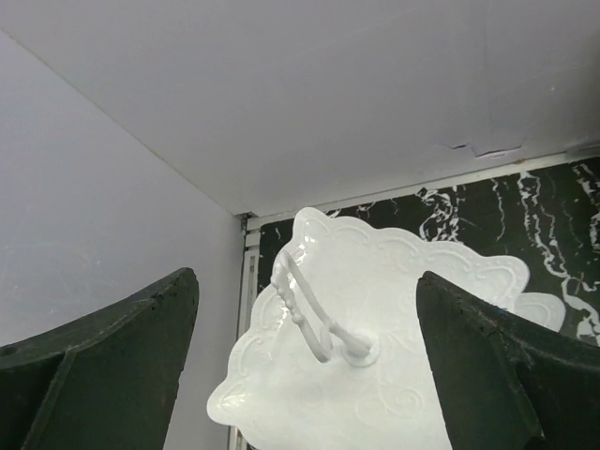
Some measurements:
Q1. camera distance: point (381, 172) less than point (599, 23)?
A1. Nope

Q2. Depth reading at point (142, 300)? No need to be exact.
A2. 110 mm

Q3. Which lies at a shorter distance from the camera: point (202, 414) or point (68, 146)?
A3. Point (68, 146)

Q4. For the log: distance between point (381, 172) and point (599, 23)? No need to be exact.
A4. 281 mm

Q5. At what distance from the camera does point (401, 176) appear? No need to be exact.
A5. 557 mm

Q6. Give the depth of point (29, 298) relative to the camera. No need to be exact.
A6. 349 mm

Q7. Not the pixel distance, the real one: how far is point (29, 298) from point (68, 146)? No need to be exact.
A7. 157 mm

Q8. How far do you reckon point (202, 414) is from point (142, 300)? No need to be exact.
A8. 469 mm

